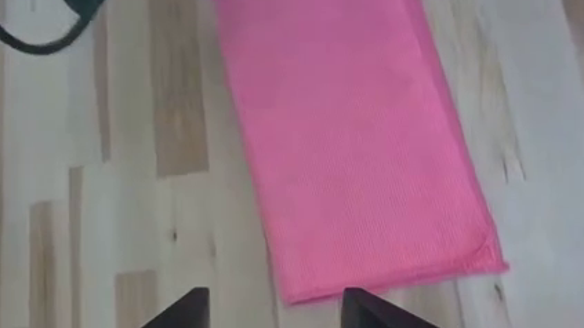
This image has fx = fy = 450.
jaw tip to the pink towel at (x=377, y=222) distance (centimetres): 21
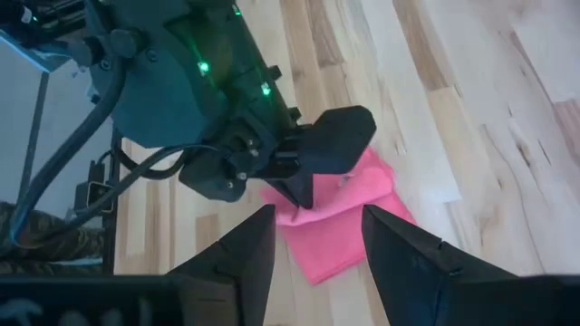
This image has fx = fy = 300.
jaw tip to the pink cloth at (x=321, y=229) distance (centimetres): 27
